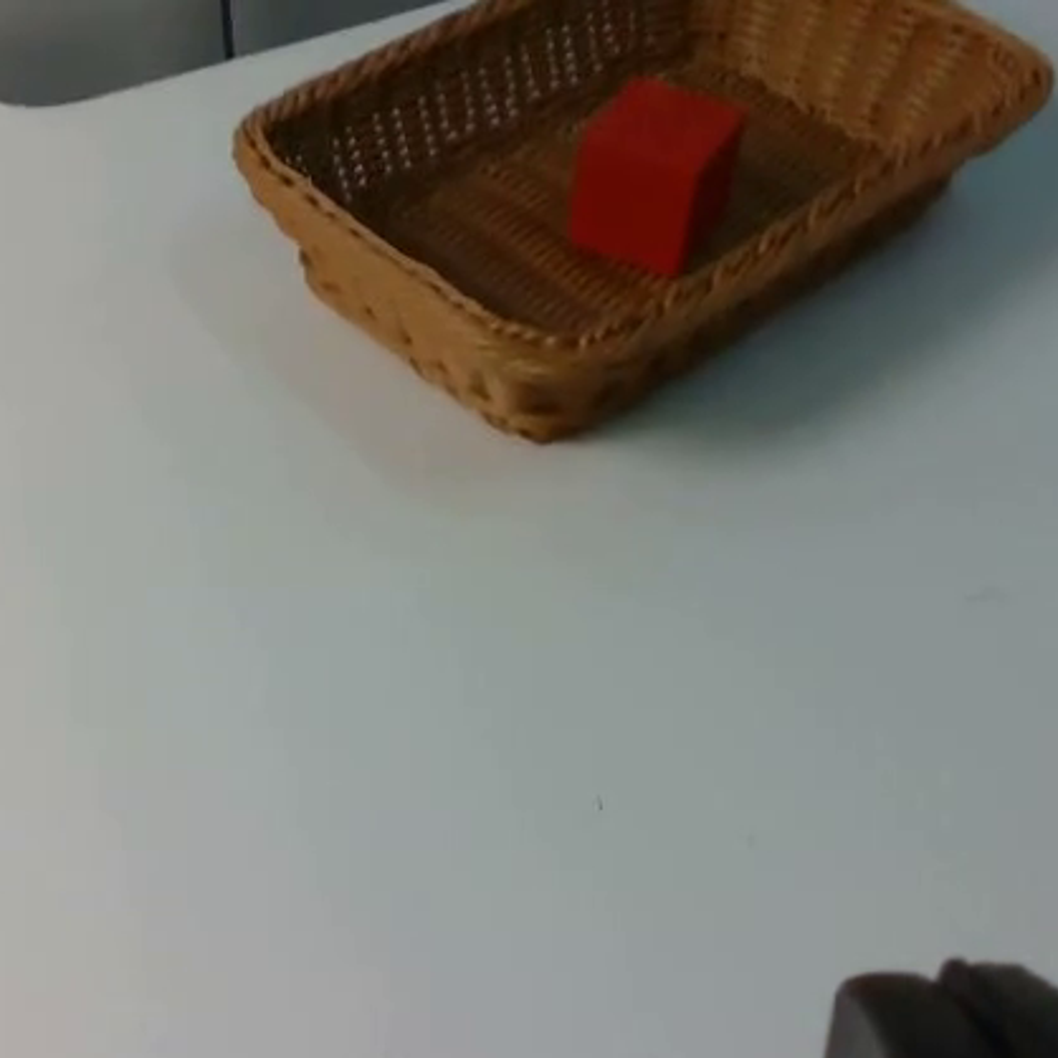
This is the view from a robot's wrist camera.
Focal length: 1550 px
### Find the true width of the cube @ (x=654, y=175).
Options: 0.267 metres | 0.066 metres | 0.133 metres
0.066 metres

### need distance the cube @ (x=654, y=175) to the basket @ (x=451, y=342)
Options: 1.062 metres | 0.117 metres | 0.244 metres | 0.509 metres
0.117 metres

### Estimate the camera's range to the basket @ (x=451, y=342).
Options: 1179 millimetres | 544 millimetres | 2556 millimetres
544 millimetres

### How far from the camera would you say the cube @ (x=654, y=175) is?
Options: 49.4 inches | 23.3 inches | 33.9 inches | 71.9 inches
23.3 inches

